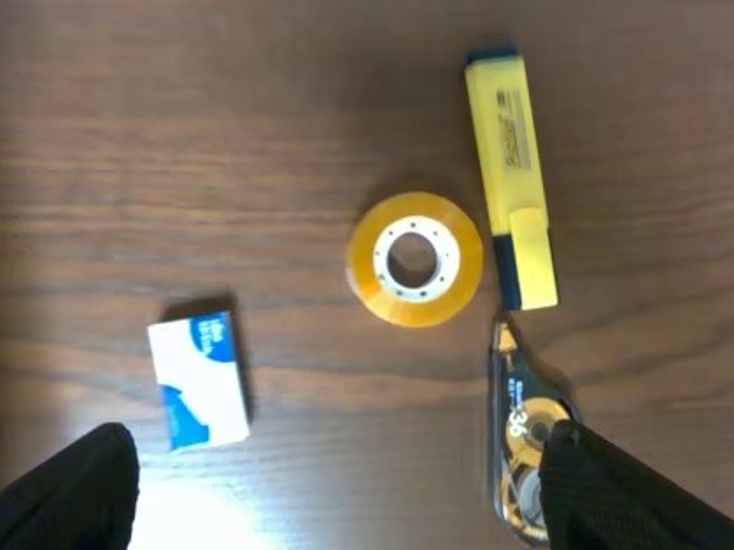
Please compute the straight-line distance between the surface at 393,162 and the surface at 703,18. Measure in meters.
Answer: approx. 0.165 m
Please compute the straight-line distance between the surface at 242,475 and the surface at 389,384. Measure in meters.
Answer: approx. 0.074 m
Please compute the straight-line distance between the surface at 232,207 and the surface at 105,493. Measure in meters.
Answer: approx. 0.173 m
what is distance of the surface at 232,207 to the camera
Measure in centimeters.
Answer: approx. 24.3 cm
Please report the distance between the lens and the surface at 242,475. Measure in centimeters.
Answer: approx. 24.2 cm
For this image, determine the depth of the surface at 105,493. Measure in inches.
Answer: approx. 3.3 in
